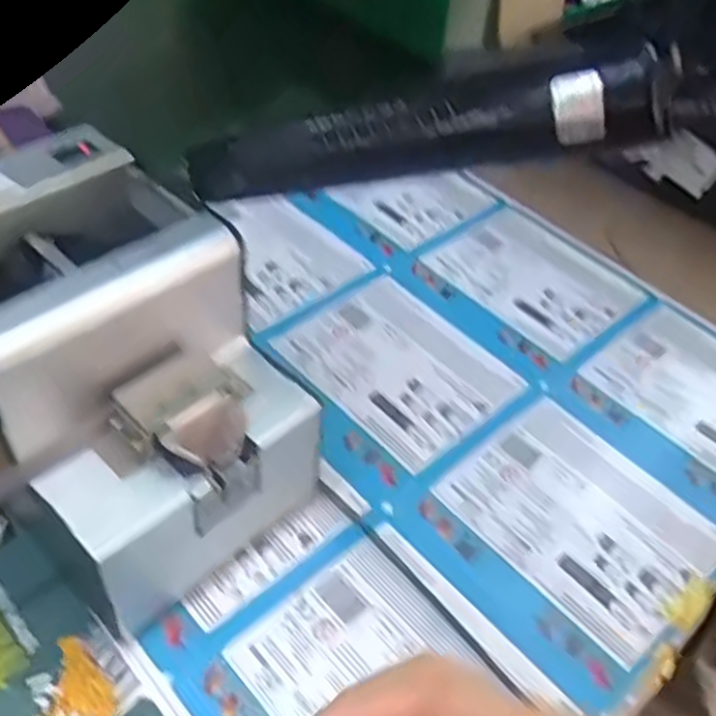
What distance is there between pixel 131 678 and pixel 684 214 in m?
0.561

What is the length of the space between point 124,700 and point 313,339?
0.242 meters

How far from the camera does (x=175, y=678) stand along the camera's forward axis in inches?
13.30

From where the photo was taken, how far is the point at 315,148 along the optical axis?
30.4 centimetres

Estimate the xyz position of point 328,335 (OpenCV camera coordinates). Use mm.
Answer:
(-20, -15, 498)

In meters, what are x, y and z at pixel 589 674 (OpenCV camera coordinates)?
(0.110, 0.150, 0.355)

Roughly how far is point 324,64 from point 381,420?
2.037ft

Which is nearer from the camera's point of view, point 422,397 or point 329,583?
point 329,583

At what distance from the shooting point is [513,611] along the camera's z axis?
1.232ft

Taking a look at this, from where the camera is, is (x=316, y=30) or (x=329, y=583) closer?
(x=329, y=583)

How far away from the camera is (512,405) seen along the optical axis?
18.24 inches

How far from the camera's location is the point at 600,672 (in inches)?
14.01

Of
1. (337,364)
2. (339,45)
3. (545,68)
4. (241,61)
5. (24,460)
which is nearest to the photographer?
(24,460)

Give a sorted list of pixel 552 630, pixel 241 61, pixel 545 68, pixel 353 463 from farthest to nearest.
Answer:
1. pixel 241 61
2. pixel 545 68
3. pixel 353 463
4. pixel 552 630

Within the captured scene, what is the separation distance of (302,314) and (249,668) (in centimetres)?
23.9

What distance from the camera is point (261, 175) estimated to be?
12.67 inches

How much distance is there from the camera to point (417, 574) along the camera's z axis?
0.382m

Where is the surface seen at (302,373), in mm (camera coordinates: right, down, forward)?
(-35, 10, 471)

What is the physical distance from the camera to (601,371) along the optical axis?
1.613 ft

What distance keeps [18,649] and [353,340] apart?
26.1 cm

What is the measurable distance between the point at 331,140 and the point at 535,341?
25.8cm

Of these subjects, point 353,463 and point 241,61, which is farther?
point 241,61

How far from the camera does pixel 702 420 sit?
46.7 centimetres
